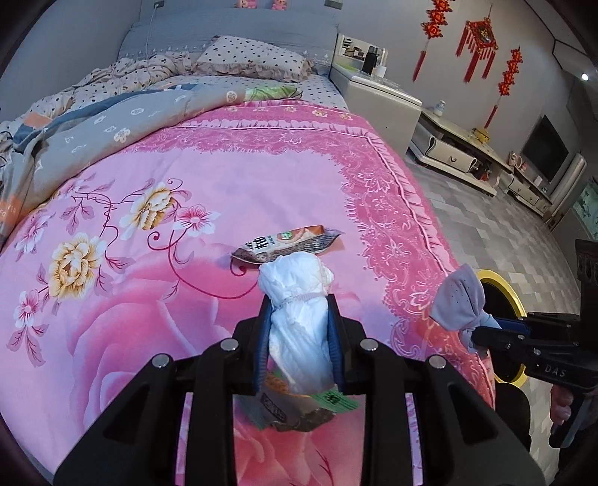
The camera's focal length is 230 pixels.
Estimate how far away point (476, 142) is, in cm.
169.9
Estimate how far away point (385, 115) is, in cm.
106.0
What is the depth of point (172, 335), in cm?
17.4
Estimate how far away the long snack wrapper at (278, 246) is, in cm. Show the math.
True size ≈ 12.5 cm
Edges: (231, 256), (339, 235)
Apparent size = √((339 - 231)² + (256 - 235)²) = 110 px
Distance = focal length · true size / apparent size = 230 · 12.5 / 110 = 26.1 cm
